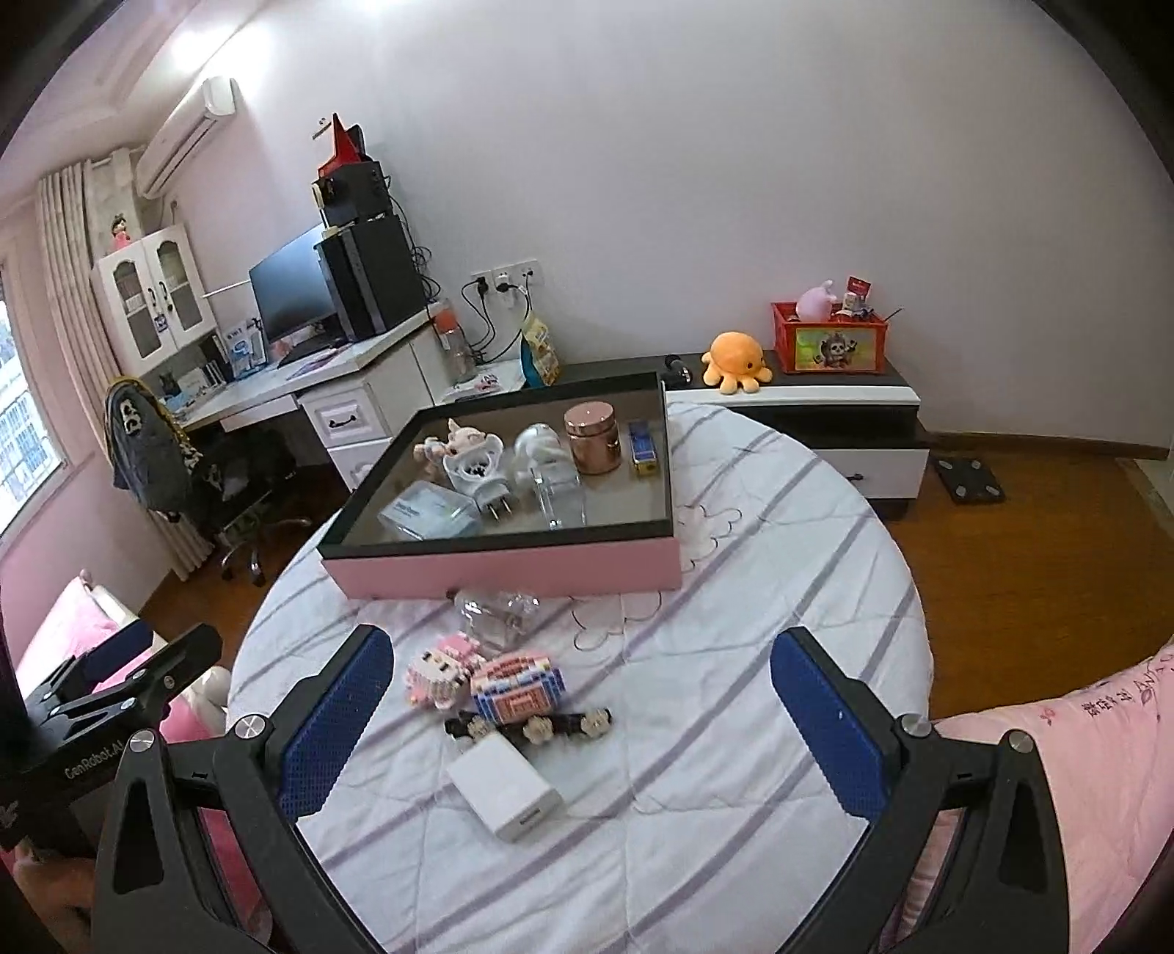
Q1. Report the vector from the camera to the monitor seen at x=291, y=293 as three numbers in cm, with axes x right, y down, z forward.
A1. (-112.6, -82.4, 137.6)

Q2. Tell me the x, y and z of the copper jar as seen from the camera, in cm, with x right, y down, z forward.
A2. (1.3, -6.4, 38.8)

